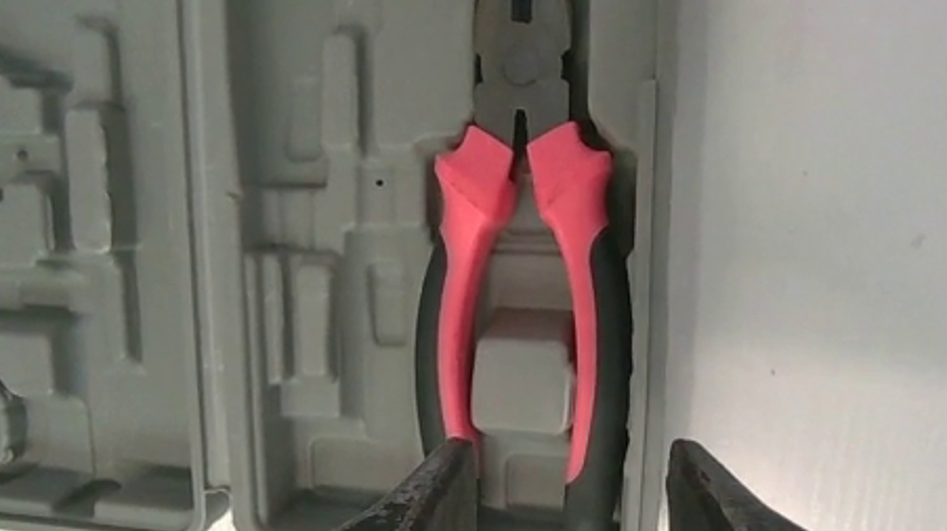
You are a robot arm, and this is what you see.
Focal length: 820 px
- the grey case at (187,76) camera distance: 22.3 cm
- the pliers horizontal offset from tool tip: left by 1.1 cm
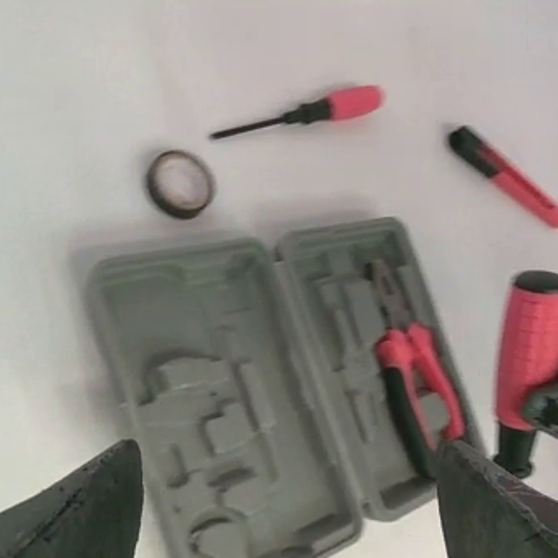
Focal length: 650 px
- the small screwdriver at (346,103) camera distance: 48.9 cm
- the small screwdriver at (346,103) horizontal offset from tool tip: right by 4.2 cm
